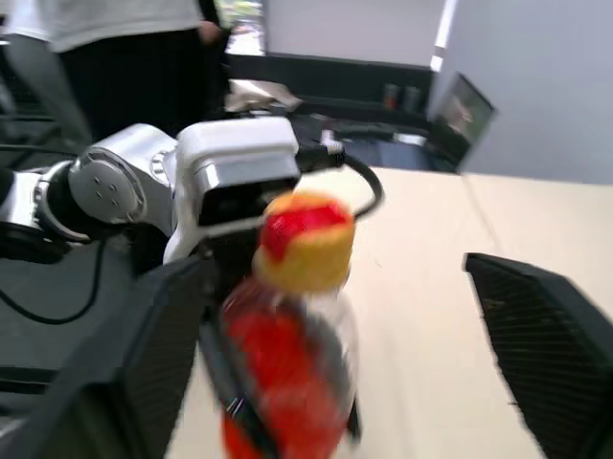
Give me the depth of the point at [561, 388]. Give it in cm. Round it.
Maybe 7 cm.
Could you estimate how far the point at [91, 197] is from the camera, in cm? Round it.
Its depth is about 26 cm.
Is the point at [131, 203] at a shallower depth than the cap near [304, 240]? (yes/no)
No
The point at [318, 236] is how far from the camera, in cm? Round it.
About 11 cm.
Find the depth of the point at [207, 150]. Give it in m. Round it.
It's 0.13 m away.
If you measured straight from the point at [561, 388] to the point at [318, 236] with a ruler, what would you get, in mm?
Close to 68 mm.
